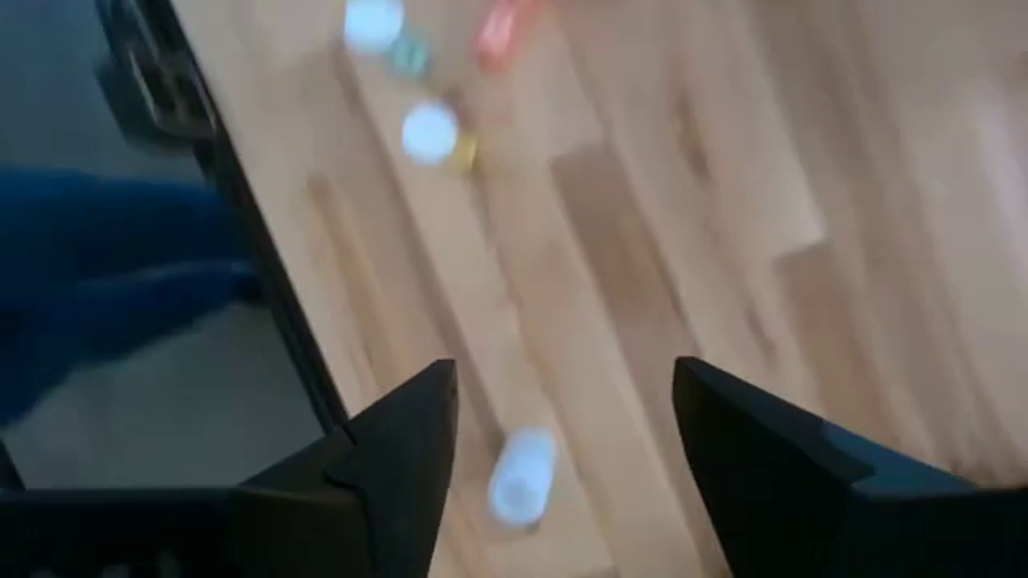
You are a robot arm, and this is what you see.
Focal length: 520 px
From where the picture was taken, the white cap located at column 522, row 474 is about 278 mm away.
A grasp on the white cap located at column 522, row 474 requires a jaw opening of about 31 mm.
